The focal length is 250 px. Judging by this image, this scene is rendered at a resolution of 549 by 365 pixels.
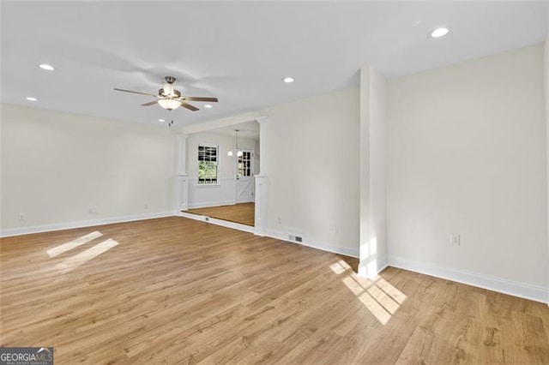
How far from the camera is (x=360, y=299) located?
98.0 inches

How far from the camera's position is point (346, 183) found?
3873 millimetres

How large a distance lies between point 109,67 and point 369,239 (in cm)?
388

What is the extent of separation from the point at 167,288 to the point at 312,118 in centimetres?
333

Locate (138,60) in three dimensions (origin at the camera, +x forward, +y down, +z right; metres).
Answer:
(2.89, -1.44, -1.60)

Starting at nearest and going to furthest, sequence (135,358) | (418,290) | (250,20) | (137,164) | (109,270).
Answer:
(135,358) < (250,20) < (418,290) < (109,270) < (137,164)

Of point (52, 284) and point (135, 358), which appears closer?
point (135, 358)

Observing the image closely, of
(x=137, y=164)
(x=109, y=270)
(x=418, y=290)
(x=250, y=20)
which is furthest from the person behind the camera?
(x=137, y=164)

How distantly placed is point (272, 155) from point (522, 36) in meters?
3.66

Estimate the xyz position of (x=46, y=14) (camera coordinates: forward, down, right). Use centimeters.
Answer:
(209, -143, -193)

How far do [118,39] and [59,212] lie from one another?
4767 millimetres

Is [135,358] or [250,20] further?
[250,20]

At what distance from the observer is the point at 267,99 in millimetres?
4457

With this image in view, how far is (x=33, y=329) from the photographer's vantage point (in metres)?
1.96

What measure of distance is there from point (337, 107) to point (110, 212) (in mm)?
5884

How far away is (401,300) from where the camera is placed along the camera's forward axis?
2.47 m

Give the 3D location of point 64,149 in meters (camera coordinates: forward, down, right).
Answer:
(5.44, -0.73, -4.63)

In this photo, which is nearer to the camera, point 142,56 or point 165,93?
point 142,56

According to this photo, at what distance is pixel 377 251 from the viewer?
3158mm

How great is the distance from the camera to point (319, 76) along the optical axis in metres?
3.41

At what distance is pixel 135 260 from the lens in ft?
11.7

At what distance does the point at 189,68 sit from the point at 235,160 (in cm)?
617

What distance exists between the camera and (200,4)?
1.98 m
